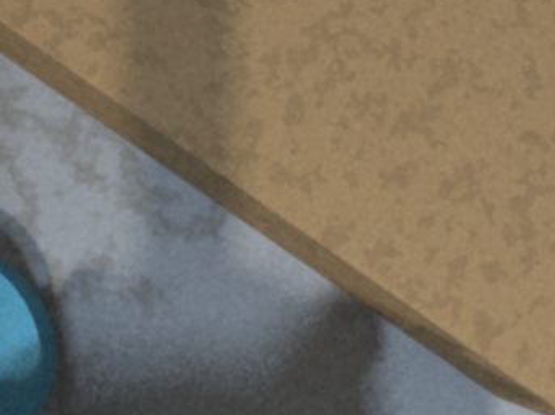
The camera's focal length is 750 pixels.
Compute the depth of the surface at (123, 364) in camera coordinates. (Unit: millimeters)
Approximately 171 mm
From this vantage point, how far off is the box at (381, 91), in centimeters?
Approximately 14.0 cm
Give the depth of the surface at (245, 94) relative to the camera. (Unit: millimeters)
Approximately 136 mm
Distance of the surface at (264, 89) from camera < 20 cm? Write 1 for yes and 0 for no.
1
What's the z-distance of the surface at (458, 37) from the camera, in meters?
Approximately 0.143 m
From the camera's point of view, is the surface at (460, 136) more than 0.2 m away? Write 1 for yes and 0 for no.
0
